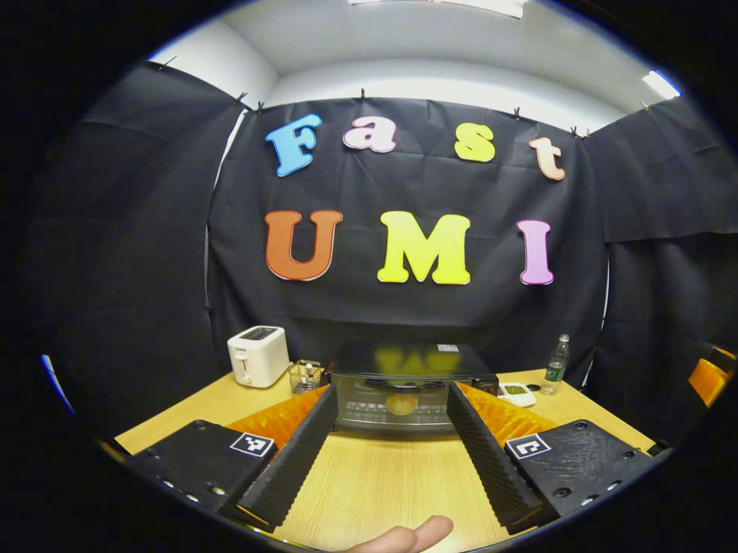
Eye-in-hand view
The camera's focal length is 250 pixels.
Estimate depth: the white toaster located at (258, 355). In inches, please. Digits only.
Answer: 21.5
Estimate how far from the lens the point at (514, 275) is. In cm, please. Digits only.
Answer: 77.7
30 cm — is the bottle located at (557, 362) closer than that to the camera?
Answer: no
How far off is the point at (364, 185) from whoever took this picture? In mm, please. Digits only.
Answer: 843
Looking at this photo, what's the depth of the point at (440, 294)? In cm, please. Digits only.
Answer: 80.8
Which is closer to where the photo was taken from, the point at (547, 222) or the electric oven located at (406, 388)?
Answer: electric oven located at (406, 388)
